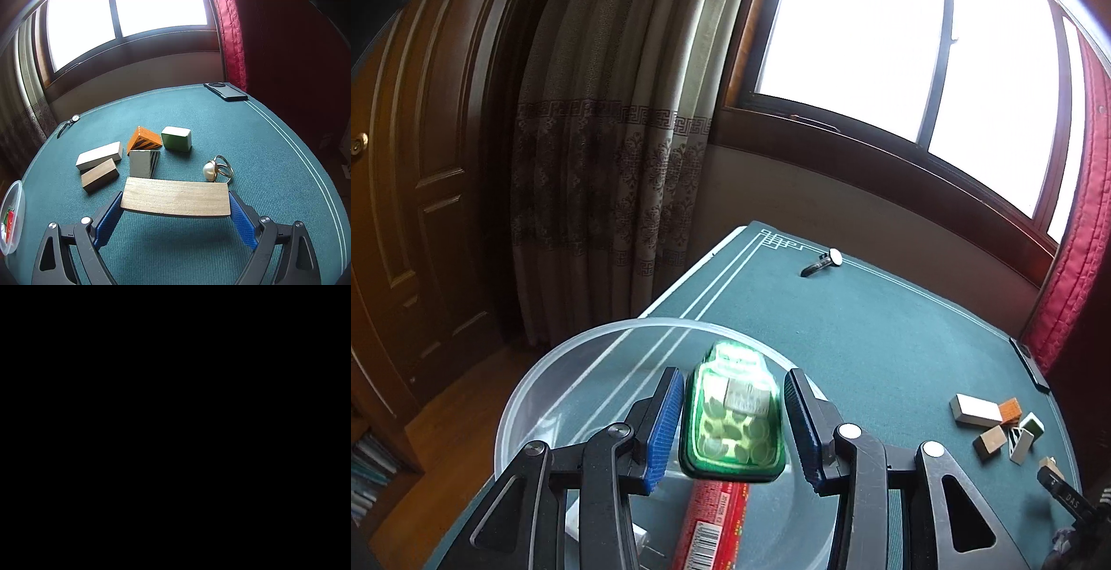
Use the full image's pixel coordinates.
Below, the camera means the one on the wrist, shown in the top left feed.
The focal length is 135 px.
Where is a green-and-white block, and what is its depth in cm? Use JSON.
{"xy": [177, 139], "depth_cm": 18.8}
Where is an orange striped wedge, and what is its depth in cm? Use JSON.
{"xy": [144, 139], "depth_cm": 19.9}
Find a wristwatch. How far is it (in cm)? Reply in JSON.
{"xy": [69, 122], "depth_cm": 37.4}
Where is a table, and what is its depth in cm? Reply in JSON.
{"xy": [252, 140], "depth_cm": 19.8}
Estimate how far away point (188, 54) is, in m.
0.500
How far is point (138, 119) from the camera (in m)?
0.297
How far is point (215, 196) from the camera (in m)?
0.104
